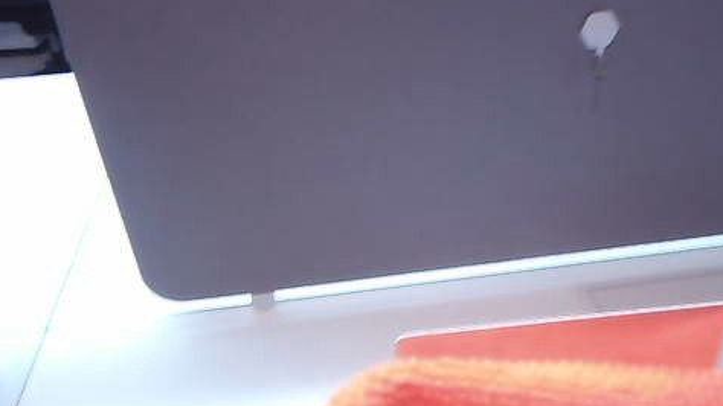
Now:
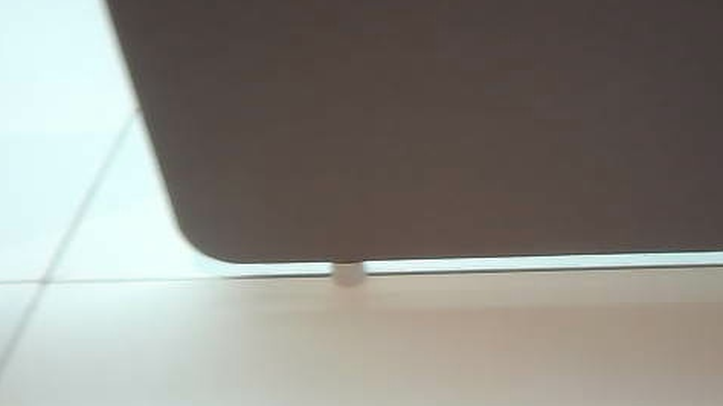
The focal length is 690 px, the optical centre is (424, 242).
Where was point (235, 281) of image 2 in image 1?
[185, 315]
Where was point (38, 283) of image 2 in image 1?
[43, 329]
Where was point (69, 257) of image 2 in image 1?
[61, 311]
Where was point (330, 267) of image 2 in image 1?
[250, 298]
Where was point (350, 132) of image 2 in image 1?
[255, 204]
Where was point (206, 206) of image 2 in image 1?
[163, 262]
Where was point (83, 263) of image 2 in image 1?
[72, 314]
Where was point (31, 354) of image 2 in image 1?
[45, 375]
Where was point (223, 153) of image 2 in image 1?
[173, 225]
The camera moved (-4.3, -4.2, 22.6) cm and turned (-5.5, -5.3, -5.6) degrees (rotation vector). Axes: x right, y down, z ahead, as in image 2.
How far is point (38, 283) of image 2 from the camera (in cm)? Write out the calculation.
Match in image 1: (43, 329)
Lens distortion: small
With the camera's turn undone = (43, 329) rotated by (5.5, 5.3, 5.6) degrees = (121, 227)
Shift in x = 121 - 38 = 83 px
Pixels from centre = 121 - 424 = -303 px
Depth = (focal length × move right - pixels from centre × move ahead) / shift = (690 × (-4.3) - (-303) × 22.6) / 83 = (-2967 - (-6847.8)) / 83 = 3880.8 / 83 = 46.8 cm
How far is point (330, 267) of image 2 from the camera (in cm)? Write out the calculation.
Match in image 1: (250, 298)
Lens distortion: small
With the camera's turn undone = (250, 298) rotated by (5.5, 5.3, 5.6) degrees = (315, 217)
Shift in y = 217 - 267 = -50 px
Pixels from centre = 217 - 242 = -25 px
Depth = (focal length × move down - pixels from centre × move ahead) / shift = (690 × (-4.2) - (-25) × 22.6) / (-50) = (-2898 - (-565)) / (-50) = -2333 / (-50) = 46.7 cm
